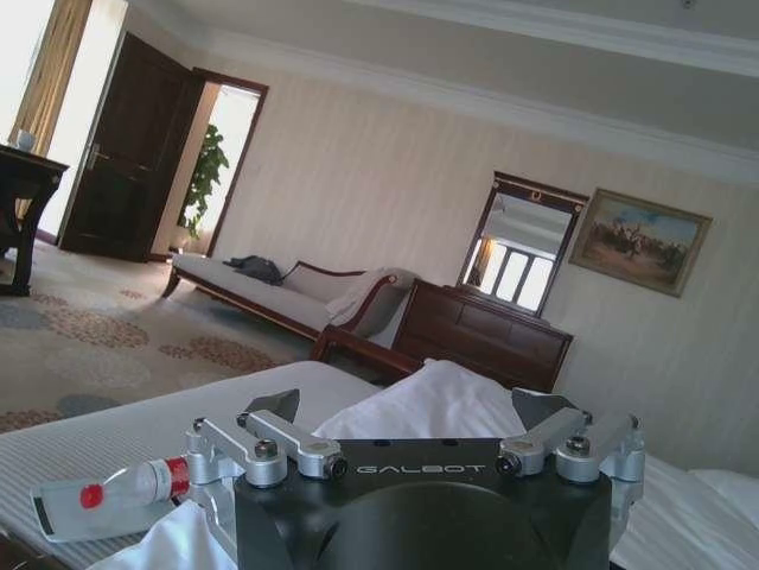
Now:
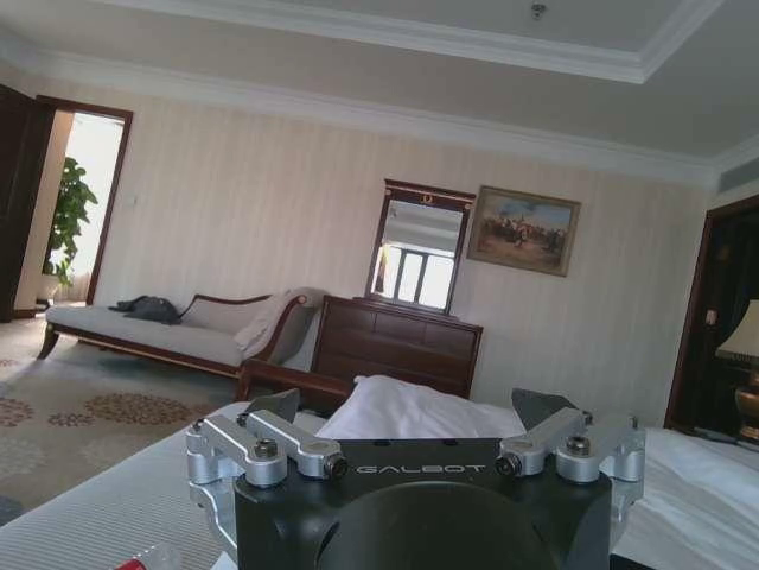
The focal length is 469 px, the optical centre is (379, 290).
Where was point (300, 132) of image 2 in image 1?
[417, 117]
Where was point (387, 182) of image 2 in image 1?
[496, 174]
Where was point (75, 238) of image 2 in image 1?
[207, 197]
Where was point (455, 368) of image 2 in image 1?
[536, 372]
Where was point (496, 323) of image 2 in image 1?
[590, 334]
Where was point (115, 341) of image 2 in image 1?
[223, 292]
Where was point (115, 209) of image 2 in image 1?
[241, 175]
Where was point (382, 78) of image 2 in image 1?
[505, 67]
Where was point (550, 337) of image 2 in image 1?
[650, 360]
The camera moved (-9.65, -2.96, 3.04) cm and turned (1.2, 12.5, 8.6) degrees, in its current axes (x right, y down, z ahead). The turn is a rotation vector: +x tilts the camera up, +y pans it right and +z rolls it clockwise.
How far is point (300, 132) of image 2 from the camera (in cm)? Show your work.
Match in image 1: (417, 117)
Lens distortion: small
With the camera's turn undone = (417, 117) rotated by (-1.2, -12.5, -8.6) degrees = (289, 130)
Disparity in x = 289 − 300 = -11 px
Pixels from centre = 289 − 379 = -90 px
Depth = (focal length × move right − pixels from centre × move ahead) / disparity = (469 × (-9.65) − (-90) × 3.04) / (-11) = (-4525.85 − (-273.6)) / (-11) = -4252.25 / (-11) = 386.6 cm
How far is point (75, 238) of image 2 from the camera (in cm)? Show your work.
Match in image 1: (207, 197)
Lens distortion: small
With the camera's turn undone = (207, 197) rotated by (-1.2, -12.5, -8.6) degrees = (67, 235)
Disparity in x = 67 − 75 = -8 px, too small to triangulate
Estimated depth ≈ 457.5 cm
